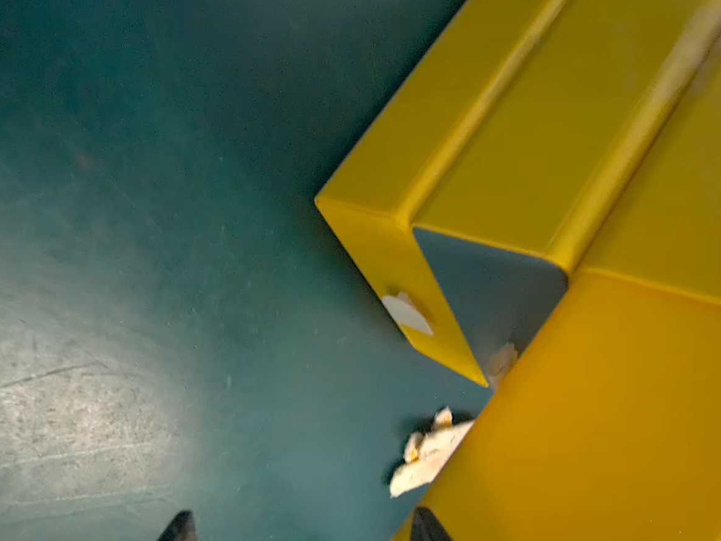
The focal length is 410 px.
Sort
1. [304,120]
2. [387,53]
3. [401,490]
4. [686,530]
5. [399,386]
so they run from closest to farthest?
[686,530], [304,120], [387,53], [399,386], [401,490]

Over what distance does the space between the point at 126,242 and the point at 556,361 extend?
0.183 meters

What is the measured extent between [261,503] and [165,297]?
183 mm

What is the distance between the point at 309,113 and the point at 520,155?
115mm

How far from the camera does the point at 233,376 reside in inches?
9.94

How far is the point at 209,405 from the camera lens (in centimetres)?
24.7

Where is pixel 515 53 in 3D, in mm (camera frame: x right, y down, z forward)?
(80, -108, 233)

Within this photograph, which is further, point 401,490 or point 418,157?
point 401,490

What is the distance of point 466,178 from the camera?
204 mm

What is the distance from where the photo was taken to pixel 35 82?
14.5 cm

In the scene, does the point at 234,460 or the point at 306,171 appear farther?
the point at 234,460

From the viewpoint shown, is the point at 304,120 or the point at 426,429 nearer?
the point at 304,120

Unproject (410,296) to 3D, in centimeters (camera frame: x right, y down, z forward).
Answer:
(3.0, 1.7, 27.2)

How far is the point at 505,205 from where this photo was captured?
0.603 feet

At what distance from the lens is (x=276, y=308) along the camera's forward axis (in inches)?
10.31

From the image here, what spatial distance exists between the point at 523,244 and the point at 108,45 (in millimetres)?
183

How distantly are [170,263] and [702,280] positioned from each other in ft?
0.688

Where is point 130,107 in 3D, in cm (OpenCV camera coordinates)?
(-10.2, -6.7, 17.1)

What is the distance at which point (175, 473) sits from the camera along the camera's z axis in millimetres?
242

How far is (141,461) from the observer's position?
0.733ft

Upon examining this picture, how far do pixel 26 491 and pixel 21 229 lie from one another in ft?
0.405

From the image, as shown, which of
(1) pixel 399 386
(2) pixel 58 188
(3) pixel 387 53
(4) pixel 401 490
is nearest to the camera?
(2) pixel 58 188

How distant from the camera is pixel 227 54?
7.67 inches
